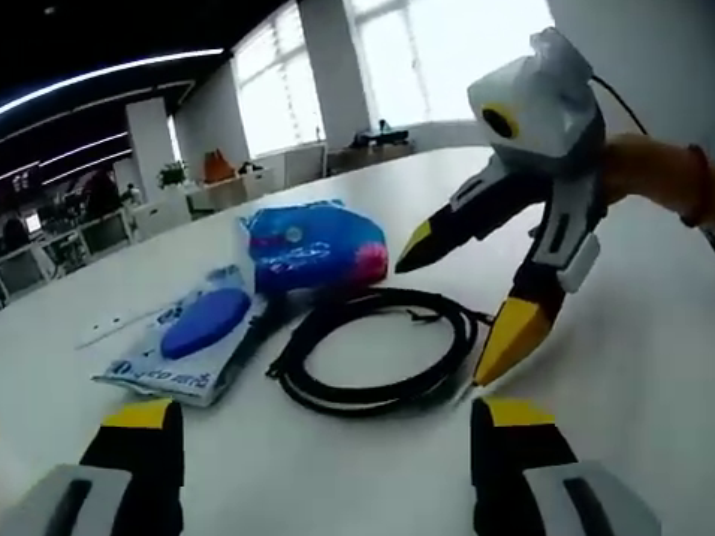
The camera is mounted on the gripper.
- The blue puffy packet @ (x=317, y=243) is how far from the camera? (in mm) Tell me briefly.
- I'd estimate 296 mm.
- how long is the blue puffy packet @ (x=317, y=243) actually, not in the image
(in mm) Tell me briefly.
- My estimate is 130 mm.
